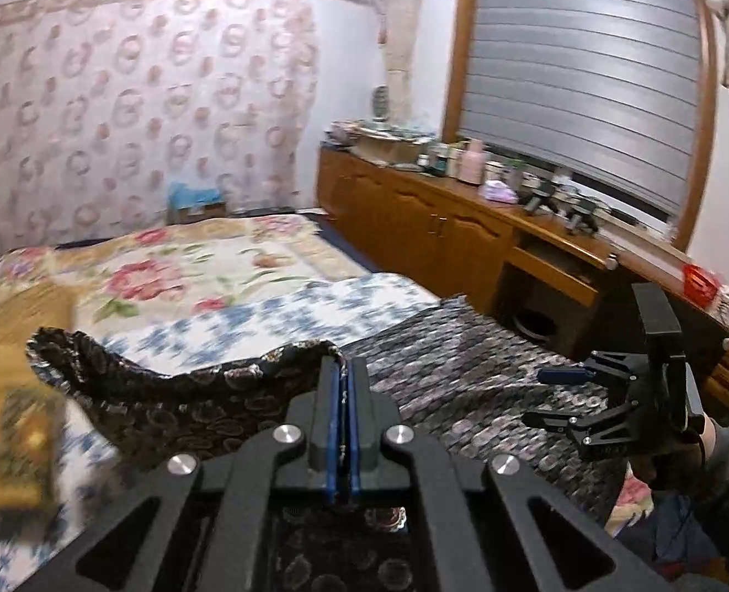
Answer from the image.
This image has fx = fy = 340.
The wooden cabinet seen at (458,233) is less than 70 cm from camera, true? It may not be in the frame, in which case answer "none".

No.

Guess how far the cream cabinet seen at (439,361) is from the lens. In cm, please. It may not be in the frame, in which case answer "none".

none

Can you tell how far the surface at (101,332) is from the camera in cm?

66.9 cm.

Out of the surface at (598,205) and the surface at (299,554), which is closer in?

The surface at (299,554).

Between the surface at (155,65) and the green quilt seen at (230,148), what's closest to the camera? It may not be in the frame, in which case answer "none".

none

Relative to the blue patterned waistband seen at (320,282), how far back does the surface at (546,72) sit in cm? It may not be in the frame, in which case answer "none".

none

Find a rose-printed quilt. Give the pixel, then the depth in cm. It may not be in the frame, in which case answer "none".

(171,266), 100.4 cm

At what distance from the camera does the blue-flowered white sheet seen at (292,310) appear in cm? It may not be in the frame, in which case answer "none".

44.4 cm.

